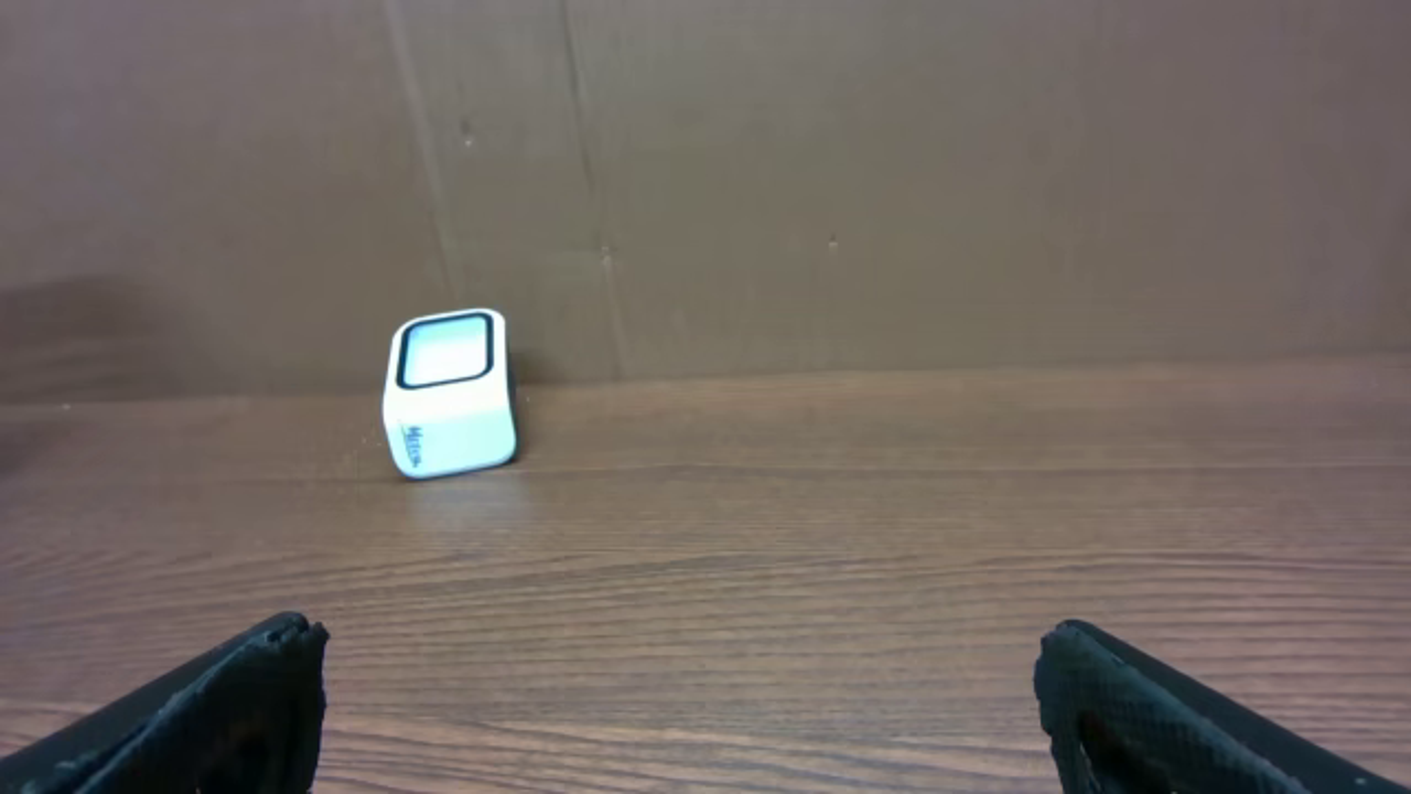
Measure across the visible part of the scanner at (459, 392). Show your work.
Actual size ≈ 9.2 cm
Endpoints: (383, 402), (512, 386)
Size in pixels = √((512 - 383)² + (402 - 386)²) = 130 px
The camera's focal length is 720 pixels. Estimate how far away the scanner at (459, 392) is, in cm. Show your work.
Depth = focal length × actual size / size in pixels = 720 × 9.2 / 130 = 51.0 cm
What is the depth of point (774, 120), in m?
0.549
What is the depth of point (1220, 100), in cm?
50.1
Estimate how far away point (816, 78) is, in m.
0.532
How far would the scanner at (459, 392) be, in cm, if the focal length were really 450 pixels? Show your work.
Depth = focal length × actual size / size in pixels = 450 × 9.2 / 130 = 31.8 cm
